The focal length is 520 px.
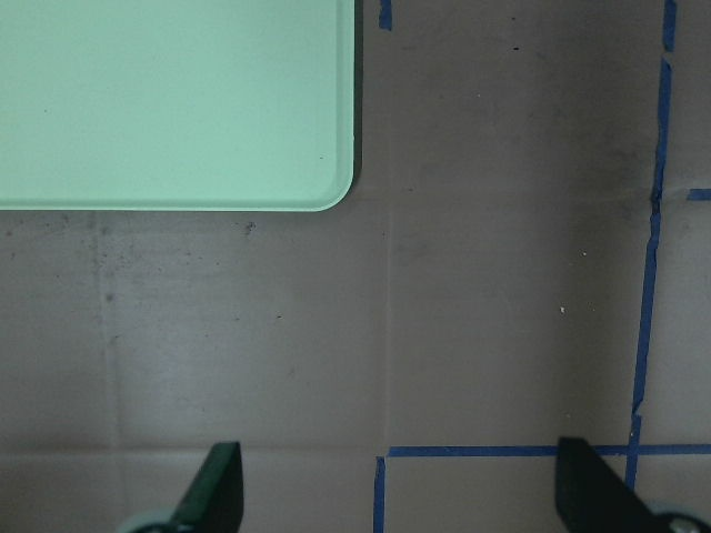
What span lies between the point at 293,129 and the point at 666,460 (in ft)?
1.500

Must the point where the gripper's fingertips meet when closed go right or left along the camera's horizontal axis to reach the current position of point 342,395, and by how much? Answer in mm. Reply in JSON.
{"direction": "left", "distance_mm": 25}

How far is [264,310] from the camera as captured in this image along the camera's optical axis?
0.454 meters

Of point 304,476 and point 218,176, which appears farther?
point 304,476

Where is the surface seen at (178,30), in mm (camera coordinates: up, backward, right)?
(191, -413, -144)

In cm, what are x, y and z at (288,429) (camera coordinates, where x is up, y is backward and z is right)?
(-14.7, -47.2, -6.3)

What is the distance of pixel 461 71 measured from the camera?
0.425 metres

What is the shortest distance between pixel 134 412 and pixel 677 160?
0.525 m

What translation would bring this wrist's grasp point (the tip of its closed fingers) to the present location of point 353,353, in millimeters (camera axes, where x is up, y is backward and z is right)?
(-19, -301, -15)

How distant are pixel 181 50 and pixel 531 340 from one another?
1.267ft

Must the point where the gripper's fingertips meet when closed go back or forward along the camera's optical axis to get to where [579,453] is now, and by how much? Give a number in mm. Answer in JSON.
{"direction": "back", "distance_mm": 27}

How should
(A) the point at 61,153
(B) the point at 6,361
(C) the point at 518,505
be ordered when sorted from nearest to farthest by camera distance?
(A) the point at 61,153
(B) the point at 6,361
(C) the point at 518,505

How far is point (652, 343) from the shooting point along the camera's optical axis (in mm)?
465

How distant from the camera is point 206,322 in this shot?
45.5cm

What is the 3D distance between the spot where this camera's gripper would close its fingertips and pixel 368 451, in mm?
336

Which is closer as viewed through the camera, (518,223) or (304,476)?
(518,223)

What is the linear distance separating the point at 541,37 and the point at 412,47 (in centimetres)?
10.6

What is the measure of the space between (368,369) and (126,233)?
0.241 meters

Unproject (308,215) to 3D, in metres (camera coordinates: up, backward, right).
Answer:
(0.045, -0.442, -0.042)

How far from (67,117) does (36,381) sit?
0.767ft

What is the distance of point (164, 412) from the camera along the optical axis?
467 mm

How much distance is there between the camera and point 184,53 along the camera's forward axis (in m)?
0.416

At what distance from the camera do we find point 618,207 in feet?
1.460

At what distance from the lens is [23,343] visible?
454 millimetres

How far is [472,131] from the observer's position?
0.433 meters

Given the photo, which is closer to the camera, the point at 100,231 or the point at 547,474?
the point at 100,231

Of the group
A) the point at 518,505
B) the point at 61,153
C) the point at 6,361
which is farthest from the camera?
the point at 518,505
